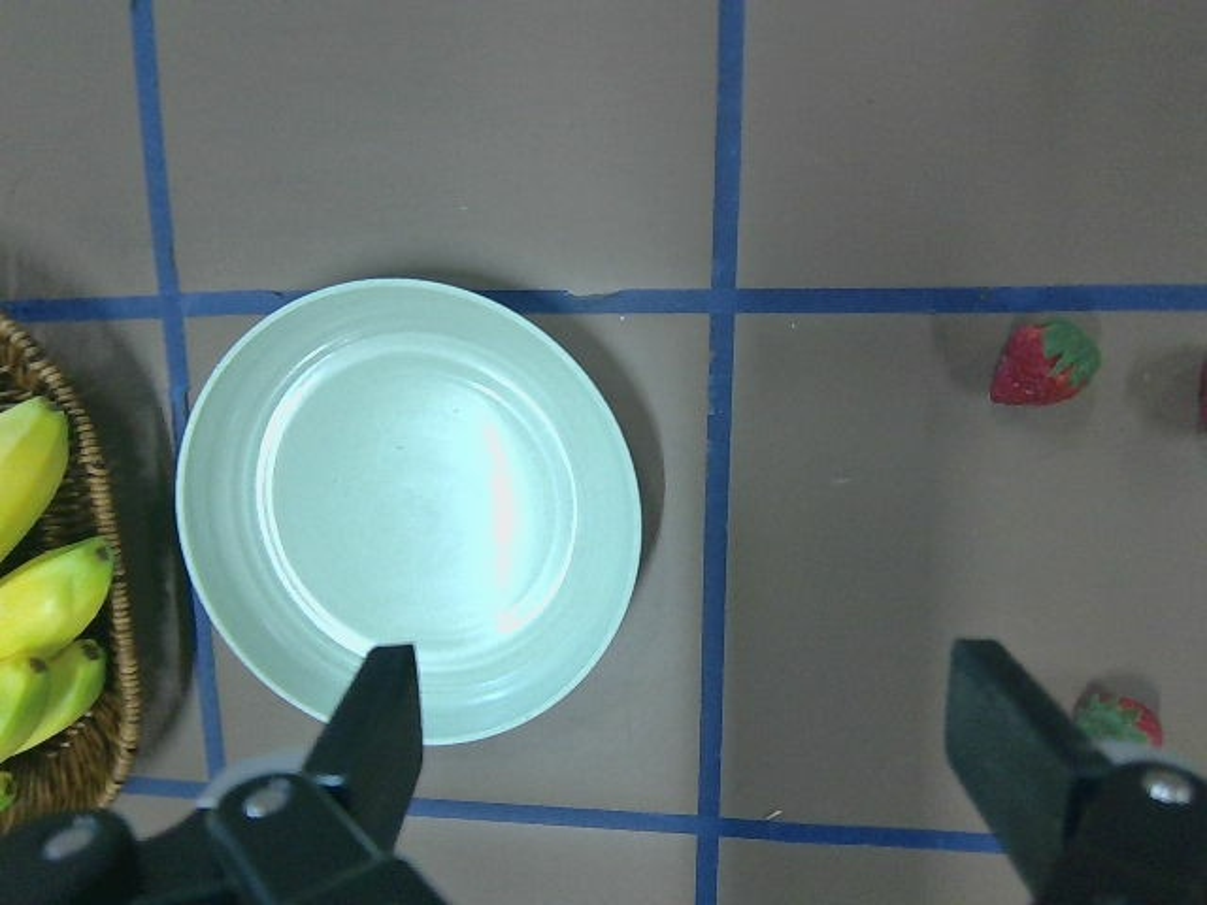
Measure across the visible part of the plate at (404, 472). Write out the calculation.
True span ≈ 19.3 cm
Opposite edges: (181, 457), (638, 559)
Span in the image = √((638 − 181)² + (559 − 457)²) = 468 px
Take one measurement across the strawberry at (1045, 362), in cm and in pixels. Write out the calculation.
True span ≈ 2.9 cm
Opposite edges: (1045, 323), (1045, 404)
Span in the image = 404 − 323 = 81 px
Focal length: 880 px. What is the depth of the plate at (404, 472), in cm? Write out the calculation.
Depth = focal length × true span / span in the image = 880 × 19.3 / 468 = 36.3 cm
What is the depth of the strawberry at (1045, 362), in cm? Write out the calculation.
Depth = focal length × true span / span in the image = 880 × 2.9 / 81 = 31.5 cm
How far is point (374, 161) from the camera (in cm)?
35.7
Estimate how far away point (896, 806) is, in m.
0.389
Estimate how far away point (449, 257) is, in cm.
36.1
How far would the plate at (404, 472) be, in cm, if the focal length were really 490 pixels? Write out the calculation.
Depth = focal length × true span / span in the image = 490 × 19.3 / 468 = 20.2 cm
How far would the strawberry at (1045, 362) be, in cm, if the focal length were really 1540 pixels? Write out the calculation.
Depth = focal length × true span / span in the image = 1540 × 2.9 / 81 = 55.1 cm
